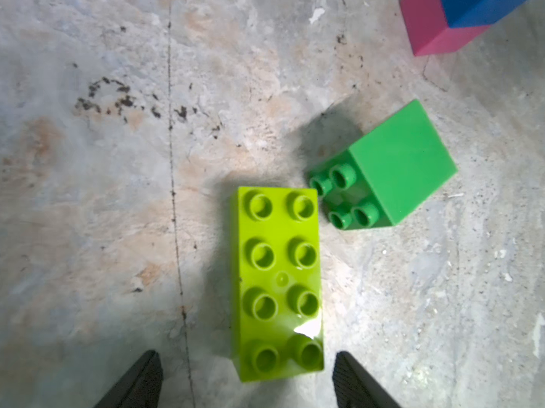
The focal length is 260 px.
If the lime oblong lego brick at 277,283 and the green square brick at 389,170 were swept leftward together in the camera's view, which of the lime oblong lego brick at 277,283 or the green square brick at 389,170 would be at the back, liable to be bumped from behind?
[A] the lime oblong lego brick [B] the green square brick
B
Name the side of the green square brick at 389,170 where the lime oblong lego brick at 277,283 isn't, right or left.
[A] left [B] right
B
